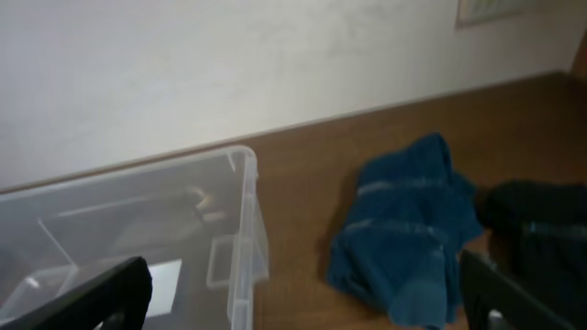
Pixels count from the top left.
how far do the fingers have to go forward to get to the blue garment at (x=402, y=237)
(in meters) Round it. About 0.17 meters.
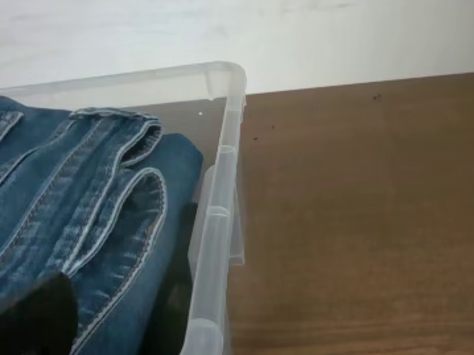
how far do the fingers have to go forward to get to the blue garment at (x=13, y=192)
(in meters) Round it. About 0.14 meters.
